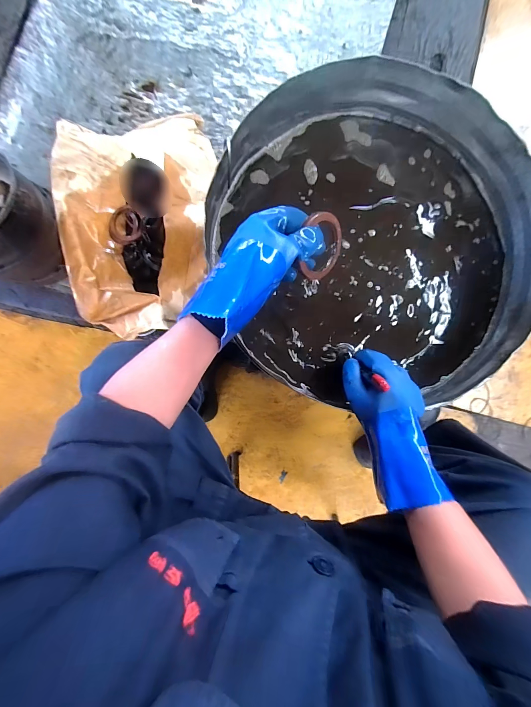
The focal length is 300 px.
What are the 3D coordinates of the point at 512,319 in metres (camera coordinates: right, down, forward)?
(0.427, -0.059, 0.522)

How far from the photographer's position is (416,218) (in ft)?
1.877

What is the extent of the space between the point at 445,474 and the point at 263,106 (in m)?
0.643

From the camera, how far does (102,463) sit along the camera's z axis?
24.9 cm

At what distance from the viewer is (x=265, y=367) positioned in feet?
1.829

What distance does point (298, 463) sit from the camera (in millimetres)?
846

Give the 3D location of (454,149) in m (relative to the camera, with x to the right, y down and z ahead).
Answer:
(0.363, -0.393, 0.581)

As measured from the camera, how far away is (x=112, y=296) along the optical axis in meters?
0.728

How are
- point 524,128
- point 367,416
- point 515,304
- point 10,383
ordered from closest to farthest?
point 367,416 < point 515,304 < point 10,383 < point 524,128

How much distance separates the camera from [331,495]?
83.2 cm

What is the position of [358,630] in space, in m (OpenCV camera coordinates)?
(0.071, 0.210, 0.229)

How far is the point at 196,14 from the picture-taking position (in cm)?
90.2

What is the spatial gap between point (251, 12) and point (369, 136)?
71.2cm

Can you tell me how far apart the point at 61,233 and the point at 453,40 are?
1.275 metres

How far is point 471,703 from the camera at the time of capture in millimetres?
189

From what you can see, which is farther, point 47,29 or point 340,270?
point 47,29

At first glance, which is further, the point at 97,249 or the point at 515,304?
the point at 97,249

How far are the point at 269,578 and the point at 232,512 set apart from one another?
0.202 meters

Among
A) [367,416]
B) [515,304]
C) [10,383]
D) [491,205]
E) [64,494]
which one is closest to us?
[64,494]

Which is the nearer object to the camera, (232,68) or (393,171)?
(393,171)

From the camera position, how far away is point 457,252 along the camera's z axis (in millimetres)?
577

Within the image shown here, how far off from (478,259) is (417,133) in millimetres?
273

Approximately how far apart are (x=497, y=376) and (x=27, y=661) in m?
1.050
